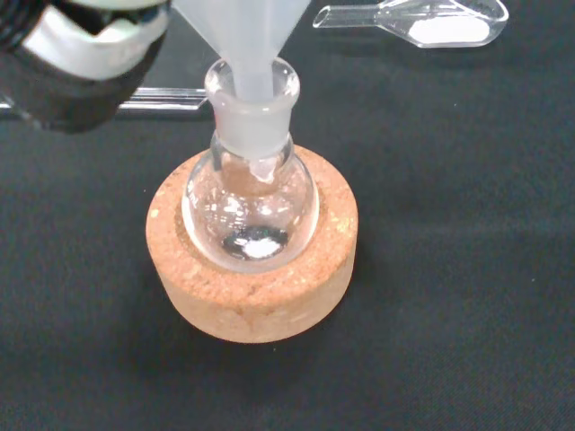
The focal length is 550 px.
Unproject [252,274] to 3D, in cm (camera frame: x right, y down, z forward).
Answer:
(-1.3, 2.0, 18.5)

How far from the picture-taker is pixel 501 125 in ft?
0.886

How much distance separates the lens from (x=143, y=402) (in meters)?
0.189

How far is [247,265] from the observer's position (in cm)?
18.6

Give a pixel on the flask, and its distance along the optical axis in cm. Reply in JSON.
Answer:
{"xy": [250, 206], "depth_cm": 18.2}

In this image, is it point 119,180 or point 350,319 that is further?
point 119,180

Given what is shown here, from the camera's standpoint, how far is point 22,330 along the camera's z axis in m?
0.206

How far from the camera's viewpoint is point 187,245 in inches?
7.59

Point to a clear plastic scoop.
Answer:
[422,22]

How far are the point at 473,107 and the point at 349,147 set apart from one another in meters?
0.070

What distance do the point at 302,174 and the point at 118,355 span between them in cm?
9.3

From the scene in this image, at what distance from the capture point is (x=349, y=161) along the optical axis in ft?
0.844

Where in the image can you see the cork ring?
[260, 296]

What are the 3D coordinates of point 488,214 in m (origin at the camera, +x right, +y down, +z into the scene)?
(0.085, -0.001, 0.237)

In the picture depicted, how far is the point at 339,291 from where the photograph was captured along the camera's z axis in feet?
0.665

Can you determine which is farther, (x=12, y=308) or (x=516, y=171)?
(x=516, y=171)

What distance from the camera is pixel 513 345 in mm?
200

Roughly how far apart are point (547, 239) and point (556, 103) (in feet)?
0.289

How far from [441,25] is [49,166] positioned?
0.219m

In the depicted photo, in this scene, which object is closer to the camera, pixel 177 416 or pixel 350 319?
pixel 177 416

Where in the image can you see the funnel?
(241, 27)
